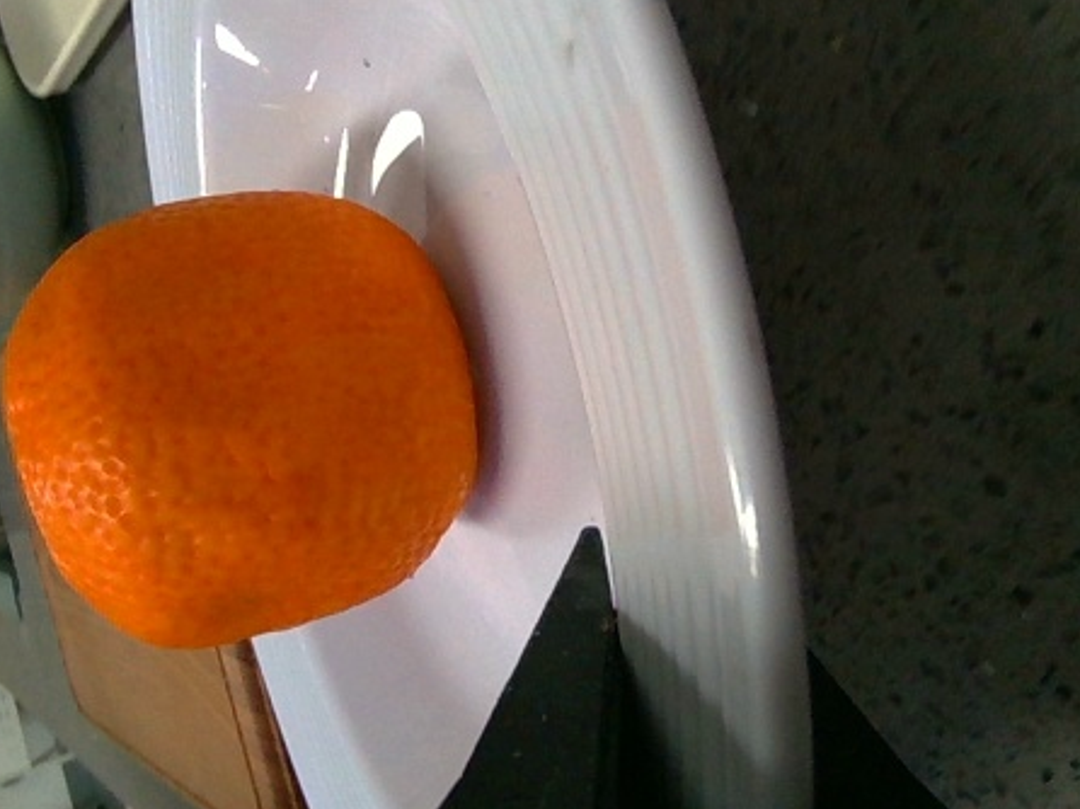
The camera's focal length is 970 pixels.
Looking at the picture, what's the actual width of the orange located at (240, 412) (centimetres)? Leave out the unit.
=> 6.5
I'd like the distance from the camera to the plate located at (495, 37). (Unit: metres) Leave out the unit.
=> 0.075
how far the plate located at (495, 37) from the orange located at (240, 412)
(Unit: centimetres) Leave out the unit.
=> 7.0
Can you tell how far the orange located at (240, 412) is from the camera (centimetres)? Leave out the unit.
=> 12.5
